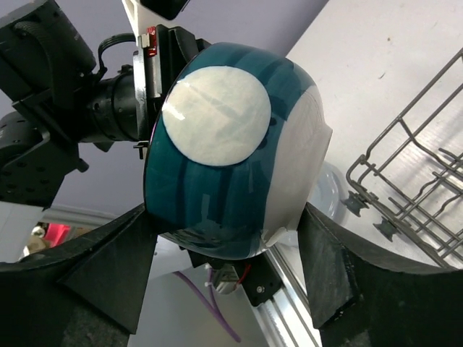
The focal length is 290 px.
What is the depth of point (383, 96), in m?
0.429
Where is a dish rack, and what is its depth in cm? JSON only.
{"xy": [407, 176], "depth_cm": 37.2}
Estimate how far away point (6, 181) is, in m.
0.235
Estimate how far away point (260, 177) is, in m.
0.109
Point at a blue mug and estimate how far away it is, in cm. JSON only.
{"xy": [241, 135], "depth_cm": 10.6}
